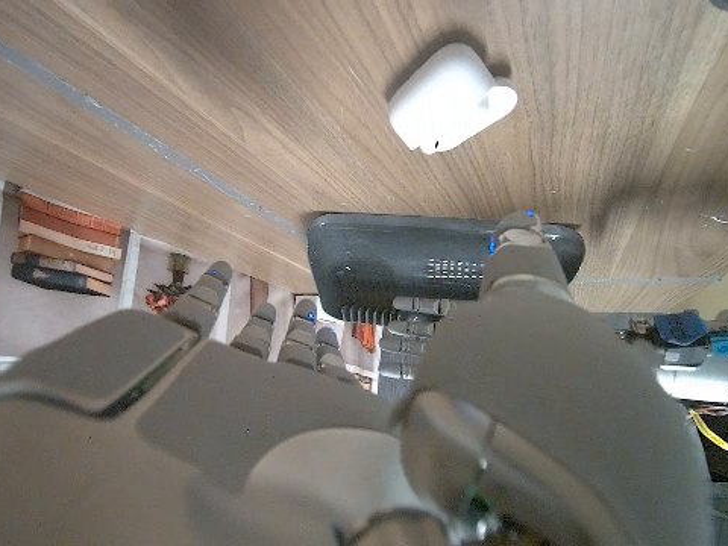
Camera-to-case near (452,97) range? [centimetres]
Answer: 19.1 centimetres.
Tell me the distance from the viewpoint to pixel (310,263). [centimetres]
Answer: 41.3 centimetres.
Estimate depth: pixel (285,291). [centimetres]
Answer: 82.0 centimetres.
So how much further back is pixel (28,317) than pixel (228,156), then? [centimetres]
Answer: 9.2 centimetres.
